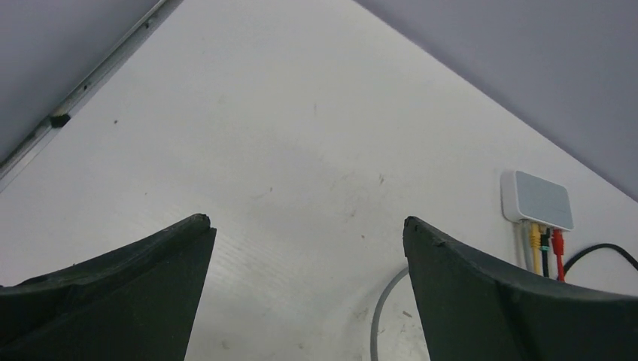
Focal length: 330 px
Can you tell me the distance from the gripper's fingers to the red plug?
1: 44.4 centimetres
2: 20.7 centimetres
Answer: 1
